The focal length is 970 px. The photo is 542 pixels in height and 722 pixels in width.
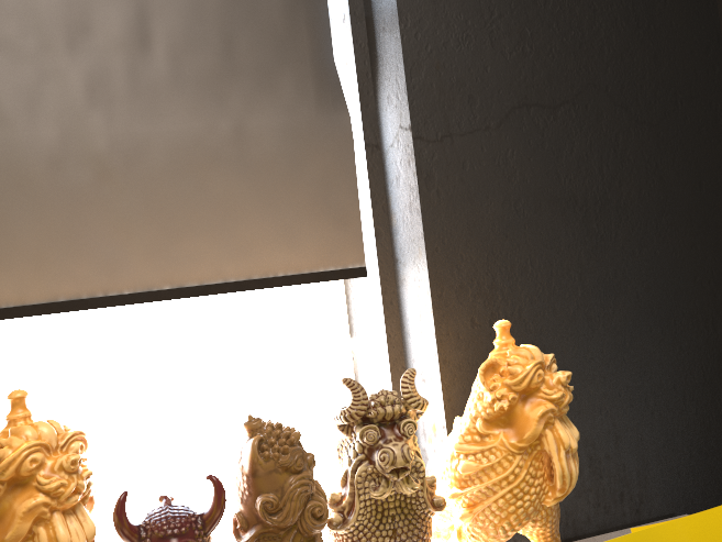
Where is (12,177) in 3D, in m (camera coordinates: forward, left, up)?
(2.42, 0.88, 0.24)

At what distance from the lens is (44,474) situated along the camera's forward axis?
1.78 metres

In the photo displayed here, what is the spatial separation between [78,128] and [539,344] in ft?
4.53

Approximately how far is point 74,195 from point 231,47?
23.6 inches

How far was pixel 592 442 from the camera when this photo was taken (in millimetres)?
2805

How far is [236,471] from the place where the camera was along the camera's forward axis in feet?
6.61

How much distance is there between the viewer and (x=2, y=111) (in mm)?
2417

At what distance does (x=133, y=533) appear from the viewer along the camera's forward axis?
1.87 metres

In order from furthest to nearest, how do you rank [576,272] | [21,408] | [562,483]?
[576,272], [562,483], [21,408]

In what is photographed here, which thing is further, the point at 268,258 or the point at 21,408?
the point at 268,258

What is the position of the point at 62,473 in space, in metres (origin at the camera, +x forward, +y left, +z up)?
(1.78, 0.55, -0.37)

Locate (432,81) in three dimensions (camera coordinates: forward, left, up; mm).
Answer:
(2647, -196, 519)

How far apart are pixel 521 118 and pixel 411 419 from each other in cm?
104

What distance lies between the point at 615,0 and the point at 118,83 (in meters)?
1.49

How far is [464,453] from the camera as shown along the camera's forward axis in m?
2.20

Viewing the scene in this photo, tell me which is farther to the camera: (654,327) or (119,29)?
(654,327)

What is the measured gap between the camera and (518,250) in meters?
2.73

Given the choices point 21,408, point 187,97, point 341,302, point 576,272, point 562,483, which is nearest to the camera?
point 21,408

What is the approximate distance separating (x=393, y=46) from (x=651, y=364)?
118cm

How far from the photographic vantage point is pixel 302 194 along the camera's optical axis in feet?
8.93

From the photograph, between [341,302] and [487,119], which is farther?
[341,302]

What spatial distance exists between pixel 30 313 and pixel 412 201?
105 centimetres

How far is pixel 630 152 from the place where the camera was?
9.49 feet
